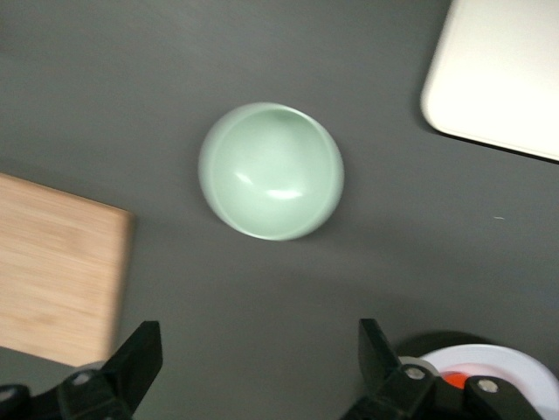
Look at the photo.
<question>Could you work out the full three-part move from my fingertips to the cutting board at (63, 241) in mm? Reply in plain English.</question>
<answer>262 millimeters left, 6 millimeters up and 255 millimeters forward.</answer>
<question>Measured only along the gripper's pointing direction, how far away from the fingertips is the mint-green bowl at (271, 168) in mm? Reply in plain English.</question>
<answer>232 millimeters along the approach axis.</answer>
